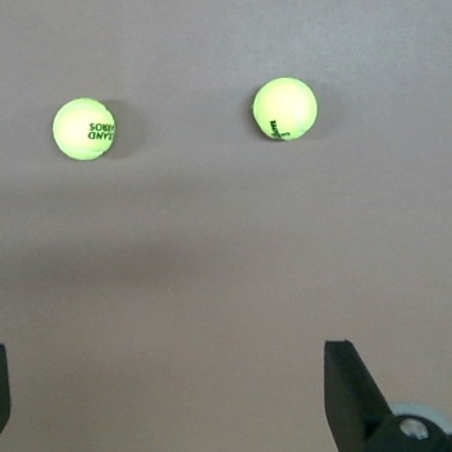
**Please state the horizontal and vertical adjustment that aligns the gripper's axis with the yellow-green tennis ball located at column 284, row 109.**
Move 10.0 centimetres right and 6.2 centimetres up.

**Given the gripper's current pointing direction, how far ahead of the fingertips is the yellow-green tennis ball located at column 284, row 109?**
40.7 centimetres ahead.

